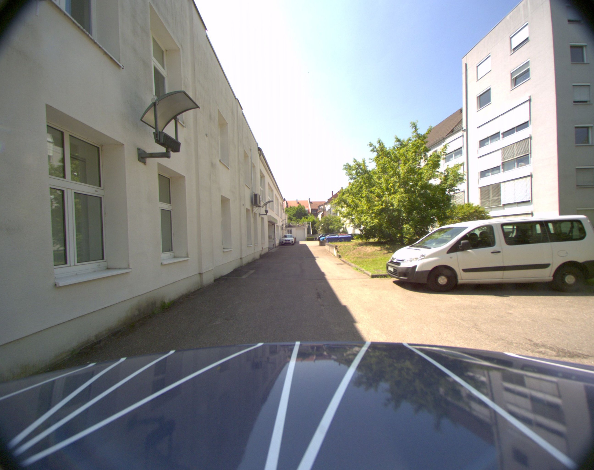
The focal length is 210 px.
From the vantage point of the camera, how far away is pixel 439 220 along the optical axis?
41.9 feet

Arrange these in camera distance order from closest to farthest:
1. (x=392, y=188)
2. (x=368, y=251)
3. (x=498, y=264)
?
(x=498, y=264)
(x=368, y=251)
(x=392, y=188)

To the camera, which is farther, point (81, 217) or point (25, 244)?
point (81, 217)

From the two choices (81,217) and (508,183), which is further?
(508,183)

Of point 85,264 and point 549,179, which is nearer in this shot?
point 85,264

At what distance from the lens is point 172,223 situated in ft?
18.7

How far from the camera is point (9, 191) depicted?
230cm

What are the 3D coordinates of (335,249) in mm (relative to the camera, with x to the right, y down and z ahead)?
(2729, 853, 15234)

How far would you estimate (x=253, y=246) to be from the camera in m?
14.0

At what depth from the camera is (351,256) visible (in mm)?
13665

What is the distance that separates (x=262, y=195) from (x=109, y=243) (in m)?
17.2

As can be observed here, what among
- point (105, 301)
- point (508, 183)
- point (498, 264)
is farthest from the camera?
point (508, 183)

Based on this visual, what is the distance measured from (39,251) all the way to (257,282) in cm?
567

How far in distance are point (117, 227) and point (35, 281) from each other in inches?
55.7

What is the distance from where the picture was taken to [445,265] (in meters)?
5.31

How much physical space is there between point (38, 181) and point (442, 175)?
47.3 ft

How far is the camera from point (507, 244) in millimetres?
6041

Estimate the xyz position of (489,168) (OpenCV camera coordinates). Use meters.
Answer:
(18.50, -6.60, 20.14)

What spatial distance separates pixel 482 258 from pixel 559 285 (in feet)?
6.57

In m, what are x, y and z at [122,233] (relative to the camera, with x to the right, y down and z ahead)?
(-3.14, -0.07, 3.73)

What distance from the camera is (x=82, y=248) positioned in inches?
148

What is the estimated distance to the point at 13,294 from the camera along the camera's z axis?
7.54ft

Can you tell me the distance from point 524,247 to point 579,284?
4.58 ft
